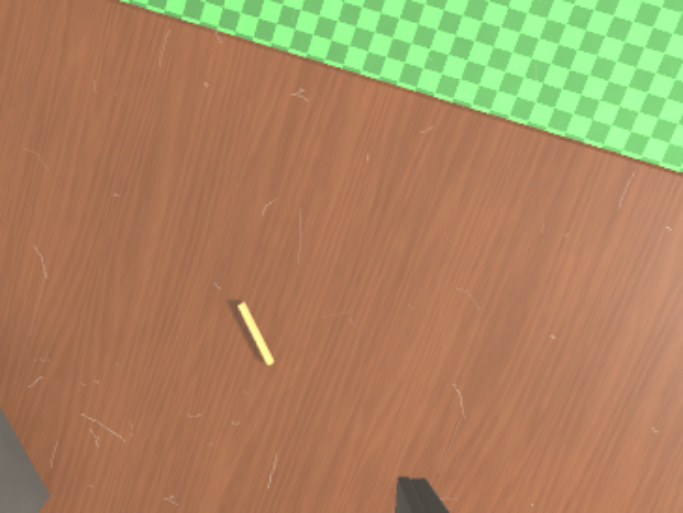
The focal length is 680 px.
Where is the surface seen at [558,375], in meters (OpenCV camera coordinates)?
(0.097, 0.054, 0.334)

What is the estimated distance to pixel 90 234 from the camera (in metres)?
0.310

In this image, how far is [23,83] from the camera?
29.5 centimetres

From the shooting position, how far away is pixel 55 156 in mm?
302

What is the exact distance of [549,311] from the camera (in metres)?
0.327

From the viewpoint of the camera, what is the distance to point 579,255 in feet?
1.059

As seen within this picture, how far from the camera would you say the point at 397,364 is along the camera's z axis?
12.97 inches

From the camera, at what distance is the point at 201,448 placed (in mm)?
334

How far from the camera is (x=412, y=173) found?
0.312m

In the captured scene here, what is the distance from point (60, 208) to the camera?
30.7 centimetres
